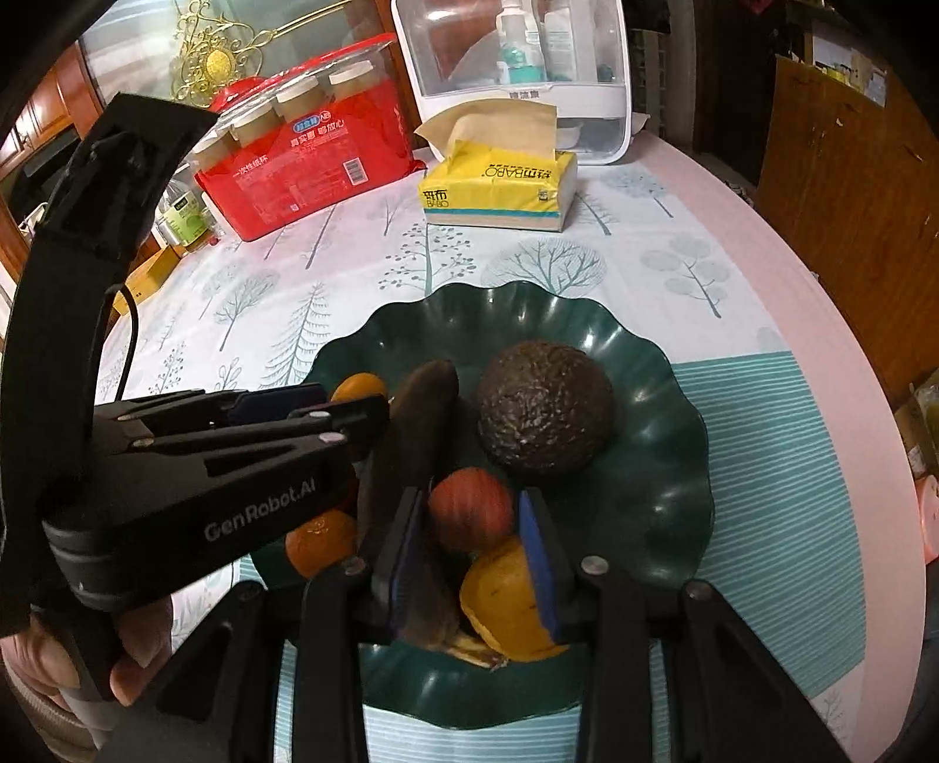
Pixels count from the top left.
To move the dark green dish at (640, 507) onto the spot where the dark round fruit at (546, 404) is, which way and how far in camera left/right, up/down and forward/back? (Unit: inches) No need to be exact. Count right and up and forward as positive. Return JSON. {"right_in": -2, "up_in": 2, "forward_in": -1}
Robot gripper fingers open to 1.1 inches: is the dark round fruit at (546, 404) too wide to fit between them? Return JSON. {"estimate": true}
